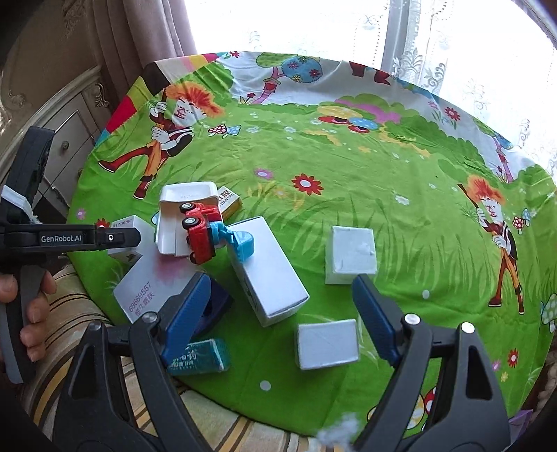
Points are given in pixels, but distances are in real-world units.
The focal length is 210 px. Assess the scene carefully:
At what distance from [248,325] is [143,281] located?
102 mm

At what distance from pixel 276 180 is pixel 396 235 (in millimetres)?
160

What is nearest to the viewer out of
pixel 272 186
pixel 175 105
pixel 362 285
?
pixel 362 285

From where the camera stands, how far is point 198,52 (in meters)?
0.486

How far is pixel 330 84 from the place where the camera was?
41.7 cm

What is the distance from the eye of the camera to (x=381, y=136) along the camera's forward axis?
0.332m

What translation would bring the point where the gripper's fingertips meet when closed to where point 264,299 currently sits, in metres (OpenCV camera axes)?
(-0.013, 0.022, 0.015)

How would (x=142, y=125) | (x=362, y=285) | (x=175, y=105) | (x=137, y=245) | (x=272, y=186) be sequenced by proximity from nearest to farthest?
(x=362, y=285) → (x=137, y=245) → (x=272, y=186) → (x=142, y=125) → (x=175, y=105)

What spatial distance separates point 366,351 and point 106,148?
441 mm

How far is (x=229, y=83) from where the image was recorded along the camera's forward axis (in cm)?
41.2

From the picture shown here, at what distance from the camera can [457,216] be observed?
230 millimetres

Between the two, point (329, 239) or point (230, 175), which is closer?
point (329, 239)

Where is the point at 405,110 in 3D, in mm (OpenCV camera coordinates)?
(270, -231, 371)

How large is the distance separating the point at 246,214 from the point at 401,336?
200 mm

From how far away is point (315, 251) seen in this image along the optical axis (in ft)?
0.693

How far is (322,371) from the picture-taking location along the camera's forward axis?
0.145 metres

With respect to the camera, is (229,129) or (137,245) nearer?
(137,245)

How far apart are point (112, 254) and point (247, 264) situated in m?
0.152

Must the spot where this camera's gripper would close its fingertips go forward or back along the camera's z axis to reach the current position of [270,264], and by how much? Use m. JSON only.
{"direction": "forward", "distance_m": 0.032}

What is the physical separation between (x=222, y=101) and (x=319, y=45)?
13.23 inches

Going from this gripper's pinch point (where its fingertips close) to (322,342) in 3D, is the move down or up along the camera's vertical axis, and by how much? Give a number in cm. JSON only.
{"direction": "down", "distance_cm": 5.1}

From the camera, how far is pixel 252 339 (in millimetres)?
164

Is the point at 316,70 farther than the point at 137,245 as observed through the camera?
Yes

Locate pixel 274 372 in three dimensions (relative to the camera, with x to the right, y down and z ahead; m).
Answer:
(-0.006, 0.133, 0.146)

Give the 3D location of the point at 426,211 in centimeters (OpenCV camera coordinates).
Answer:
(19.0, -0.5, 23.5)

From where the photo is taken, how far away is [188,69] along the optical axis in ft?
1.126

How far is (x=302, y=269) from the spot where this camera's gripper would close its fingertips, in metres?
0.076
